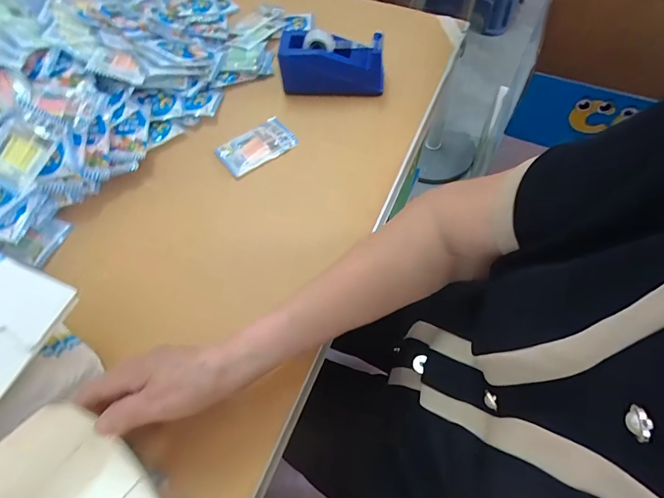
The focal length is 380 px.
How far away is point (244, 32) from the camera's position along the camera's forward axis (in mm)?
643

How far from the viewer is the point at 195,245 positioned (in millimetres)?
473

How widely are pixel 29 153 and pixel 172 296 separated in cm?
23.6

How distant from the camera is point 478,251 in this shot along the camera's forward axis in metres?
0.335

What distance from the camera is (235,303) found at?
18.06 inches

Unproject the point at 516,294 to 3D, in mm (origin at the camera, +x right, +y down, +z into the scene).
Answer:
(142, 35, 294)

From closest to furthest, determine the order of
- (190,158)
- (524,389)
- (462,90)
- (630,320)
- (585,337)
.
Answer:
(630,320) → (585,337) → (524,389) → (190,158) → (462,90)

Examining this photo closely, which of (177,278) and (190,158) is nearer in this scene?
(177,278)

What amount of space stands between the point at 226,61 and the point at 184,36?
0.086 m

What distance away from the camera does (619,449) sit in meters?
0.200

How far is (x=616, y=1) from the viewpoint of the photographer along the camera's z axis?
0.534 metres

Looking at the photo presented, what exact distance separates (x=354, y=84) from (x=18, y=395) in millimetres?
526

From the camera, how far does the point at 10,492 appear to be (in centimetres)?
31.8

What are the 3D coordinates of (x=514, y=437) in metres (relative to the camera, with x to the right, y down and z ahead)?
(0.128, 0.132, 0.266)

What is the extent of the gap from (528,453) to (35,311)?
41.4cm

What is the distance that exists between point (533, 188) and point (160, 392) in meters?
0.323

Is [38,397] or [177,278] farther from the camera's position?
[177,278]

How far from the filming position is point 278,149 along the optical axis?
52.5 centimetres

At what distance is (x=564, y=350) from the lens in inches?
9.10

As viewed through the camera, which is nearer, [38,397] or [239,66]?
[38,397]

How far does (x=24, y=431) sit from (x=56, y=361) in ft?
0.199

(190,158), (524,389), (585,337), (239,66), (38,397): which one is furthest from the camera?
(239,66)

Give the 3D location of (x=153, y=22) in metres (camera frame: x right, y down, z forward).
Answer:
(-0.285, -0.362, 0.609)
